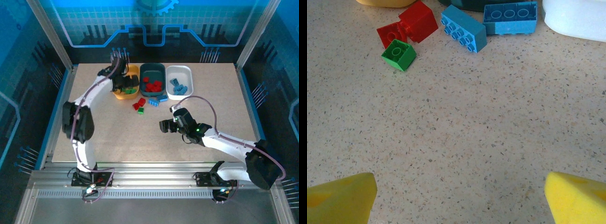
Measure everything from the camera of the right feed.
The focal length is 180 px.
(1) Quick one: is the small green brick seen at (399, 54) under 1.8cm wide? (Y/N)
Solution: N.
